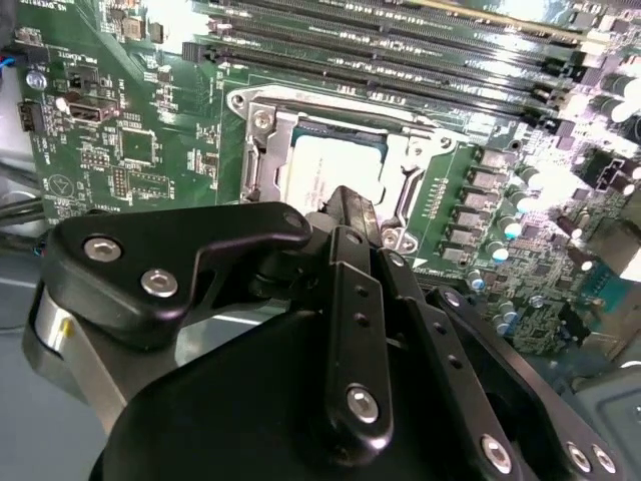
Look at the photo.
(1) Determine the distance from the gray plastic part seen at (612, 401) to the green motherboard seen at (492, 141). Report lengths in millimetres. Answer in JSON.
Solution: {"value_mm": 132}
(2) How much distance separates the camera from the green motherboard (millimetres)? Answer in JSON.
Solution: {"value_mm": 181}
